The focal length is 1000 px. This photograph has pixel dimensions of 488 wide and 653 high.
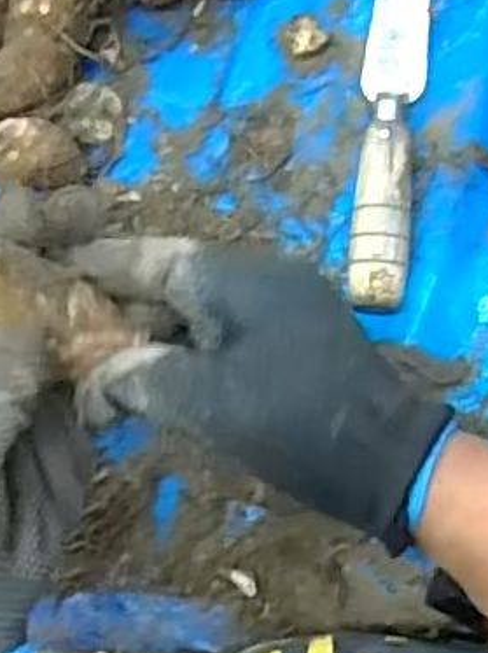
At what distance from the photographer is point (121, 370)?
1.090 ft

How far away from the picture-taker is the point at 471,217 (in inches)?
18.31

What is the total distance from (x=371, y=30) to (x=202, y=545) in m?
0.257

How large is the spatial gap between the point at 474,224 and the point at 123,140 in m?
0.174

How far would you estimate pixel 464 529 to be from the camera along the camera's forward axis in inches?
12.46

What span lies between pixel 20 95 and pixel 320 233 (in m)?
0.157

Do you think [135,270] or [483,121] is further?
[483,121]

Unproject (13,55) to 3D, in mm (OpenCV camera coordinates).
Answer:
(-108, -126, 473)

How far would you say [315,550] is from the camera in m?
0.463

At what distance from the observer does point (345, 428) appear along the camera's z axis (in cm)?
31.4

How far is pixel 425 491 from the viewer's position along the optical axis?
0.313 metres

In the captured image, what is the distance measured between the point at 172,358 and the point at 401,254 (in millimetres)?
156

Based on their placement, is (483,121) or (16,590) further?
(483,121)

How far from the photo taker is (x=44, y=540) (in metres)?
0.356

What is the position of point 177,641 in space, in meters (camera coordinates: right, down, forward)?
(-0.031, 0.147, 0.455)

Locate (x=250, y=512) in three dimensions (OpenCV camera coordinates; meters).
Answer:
(0.003, 0.088, 0.469)

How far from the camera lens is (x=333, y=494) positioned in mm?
317

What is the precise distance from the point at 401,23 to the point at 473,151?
0.070 m

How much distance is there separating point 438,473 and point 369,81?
0.738 ft

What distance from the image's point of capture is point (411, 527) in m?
0.313

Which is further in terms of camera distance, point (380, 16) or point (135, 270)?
point (380, 16)
